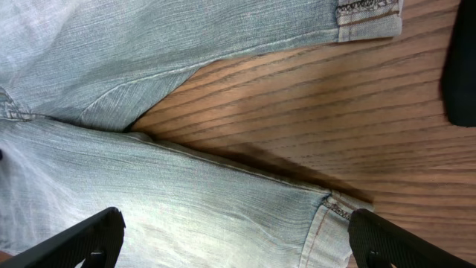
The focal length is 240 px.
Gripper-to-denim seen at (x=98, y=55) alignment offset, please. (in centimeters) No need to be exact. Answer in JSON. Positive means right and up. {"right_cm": -12, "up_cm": 5}
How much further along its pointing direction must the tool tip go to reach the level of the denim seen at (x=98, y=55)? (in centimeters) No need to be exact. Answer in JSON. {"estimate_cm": 15}
